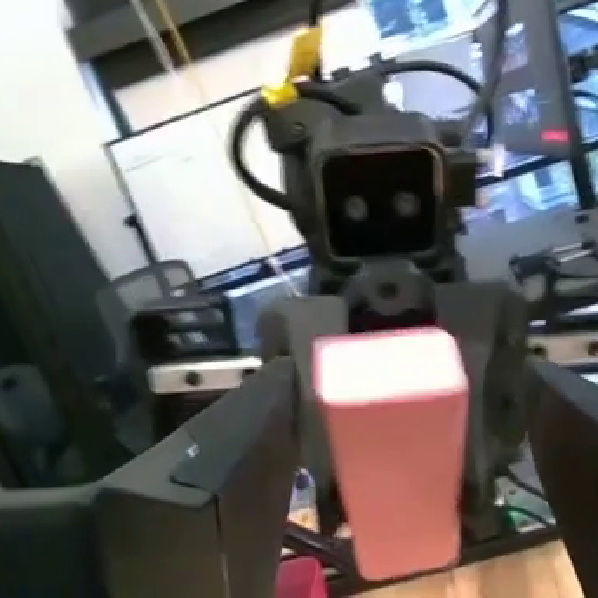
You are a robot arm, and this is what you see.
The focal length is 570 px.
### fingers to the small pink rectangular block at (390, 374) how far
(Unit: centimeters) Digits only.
1.8

